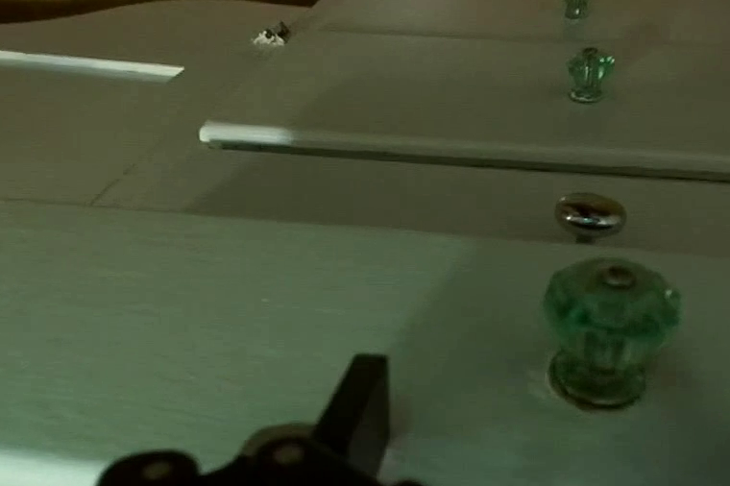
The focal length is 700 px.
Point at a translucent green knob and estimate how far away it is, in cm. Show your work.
Location: (611, 304)
Edge pixels: (543, 301), (653, 357)
Apparent size = sqrt((653 - 543)^2 + (357 - 301)^2) = 123 px
Physical size ≈ 2.7 cm
Distance = focal length * physical size / apparent size = 700 * 2.7 / 123 = 15.4 cm
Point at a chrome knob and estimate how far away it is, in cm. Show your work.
Location: (590, 213)
Edge pixels: (555, 217), (625, 217)
Apparent size = 625 - 555 = 70 px
Physical size ≈ 2.9 cm
Distance = focal length * physical size / apparent size = 700 * 2.9 / 70 = 29.0 cm
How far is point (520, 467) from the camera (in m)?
0.153
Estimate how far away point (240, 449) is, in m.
0.155
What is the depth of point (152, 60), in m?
0.554
